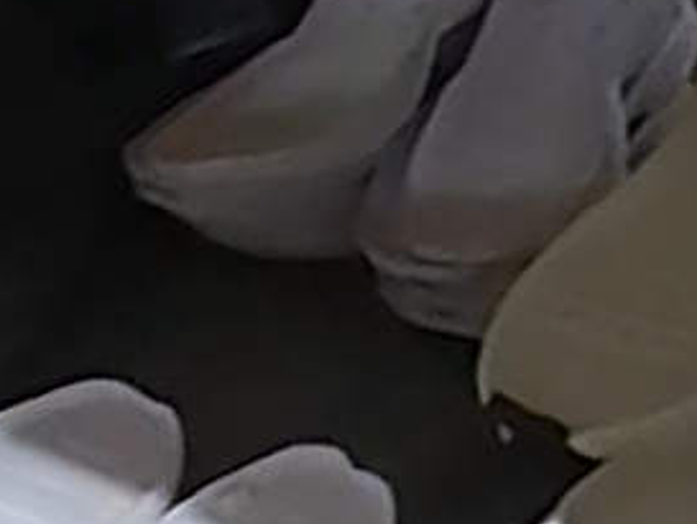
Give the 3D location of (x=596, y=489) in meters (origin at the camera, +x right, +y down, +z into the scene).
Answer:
(0.085, 0.079, 0.611)

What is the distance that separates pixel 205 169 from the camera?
0.838m

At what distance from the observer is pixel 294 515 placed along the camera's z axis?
69.5cm

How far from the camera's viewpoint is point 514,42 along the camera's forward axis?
89.7 centimetres

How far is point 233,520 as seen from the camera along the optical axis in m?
0.699

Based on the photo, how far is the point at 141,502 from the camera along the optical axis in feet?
2.324

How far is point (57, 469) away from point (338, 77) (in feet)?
0.896

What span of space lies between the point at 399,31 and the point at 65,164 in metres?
0.188

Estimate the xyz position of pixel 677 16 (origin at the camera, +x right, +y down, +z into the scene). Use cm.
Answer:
(16.9, -12.7, 93.3)

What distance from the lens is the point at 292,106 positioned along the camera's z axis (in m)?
0.881

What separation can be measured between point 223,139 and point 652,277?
9.71 inches

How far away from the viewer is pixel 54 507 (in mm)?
707

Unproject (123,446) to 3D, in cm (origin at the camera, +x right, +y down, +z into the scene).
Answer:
(-9.6, 7.9, 73.5)

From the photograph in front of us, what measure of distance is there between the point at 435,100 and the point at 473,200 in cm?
5.4

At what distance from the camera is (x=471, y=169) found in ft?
2.890

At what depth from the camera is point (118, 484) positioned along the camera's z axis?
2.356ft

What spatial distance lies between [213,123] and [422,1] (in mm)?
137
